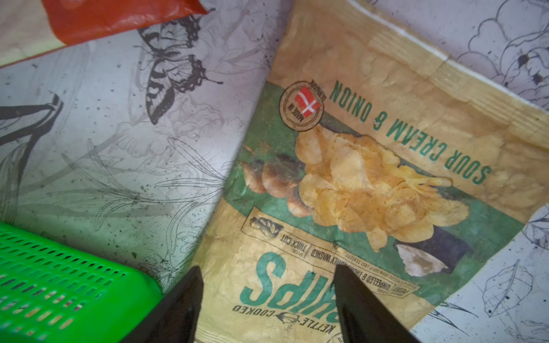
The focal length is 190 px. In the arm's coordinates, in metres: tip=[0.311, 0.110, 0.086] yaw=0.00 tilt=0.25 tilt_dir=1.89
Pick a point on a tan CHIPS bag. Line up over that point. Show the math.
Tan CHIPS bag: pixel (387, 176)
Spot straight below the gripper: (276, 221)
Error right in the image ≈ 0.080 m
Error up in the image ≈ 0.035 m
Image right, in the arm's axes = (cos(yaw), sin(yaw)) = (cos(0.00), sin(0.00)) = (1.000, 0.000)
Image up, in the arm's axes = (-sin(yaw), cos(yaw)) = (0.000, 1.000)
Move = error right · image right + error up · image up = 0.080 · (1.000, 0.000) + 0.035 · (0.000, 1.000) = (0.080, 0.035) m
New position = tip + move = (0.311, 0.110) + (0.080, 0.035) = (0.391, 0.145) m
Length of the move = √(0.080² + 0.035²) = 0.087 m
Lined up before the move (within 0.02 m)? 0.087 ≥ 0.02, so no
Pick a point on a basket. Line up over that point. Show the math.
Basket: pixel (71, 297)
Spot straight below the gripper: (276, 221)
Error right in the image ≈ -0.150 m
Error up in the image ≈ -0.049 m
Image right, in the arm's axes = (cos(yaw), sin(yaw)) = (cos(0.00), sin(0.00)) = (1.000, 0.000)
Image up, in the arm's axes = (-sin(yaw), cos(yaw)) = (0.000, 1.000)
Move = error right · image right + error up · image up = -0.150 · (1.000, 0.000) + (-0.049) · (0.000, 1.000) = (-0.150, -0.049) m
New position = tip + move = (0.311, 0.110) + (-0.150, -0.049) = (0.161, 0.061) m
Length of the move = √((-0.150)² + (-0.049)²) = 0.158 m
Lined up before the move (within 0.02 m)? 0.158 ≥ 0.02, so no
